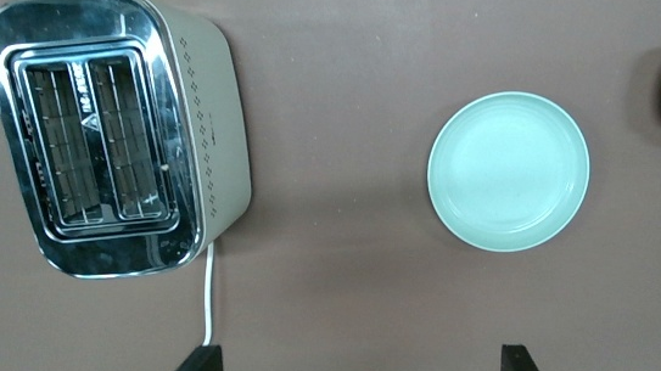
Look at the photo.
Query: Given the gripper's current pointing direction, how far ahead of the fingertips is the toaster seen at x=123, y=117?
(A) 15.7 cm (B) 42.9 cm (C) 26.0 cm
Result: C
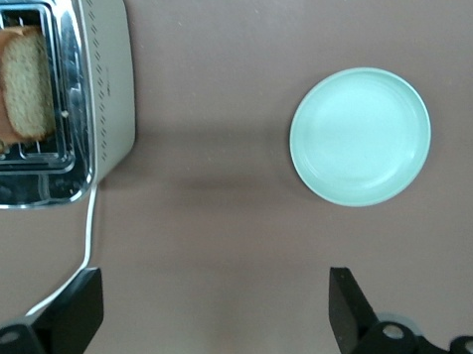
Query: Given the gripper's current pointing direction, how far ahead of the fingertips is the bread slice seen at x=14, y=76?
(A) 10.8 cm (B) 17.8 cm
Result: B
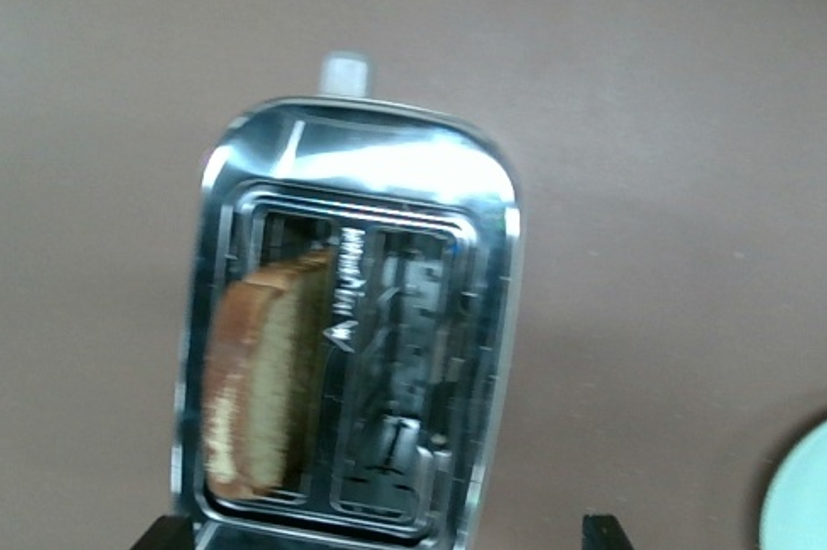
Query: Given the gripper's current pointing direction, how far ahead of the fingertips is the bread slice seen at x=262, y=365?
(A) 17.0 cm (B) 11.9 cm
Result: B
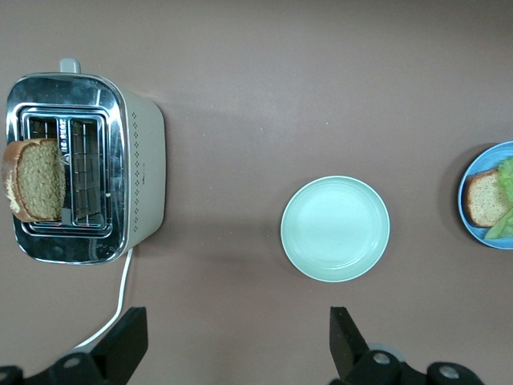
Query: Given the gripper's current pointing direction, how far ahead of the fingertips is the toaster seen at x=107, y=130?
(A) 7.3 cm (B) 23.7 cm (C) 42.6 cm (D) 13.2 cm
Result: B
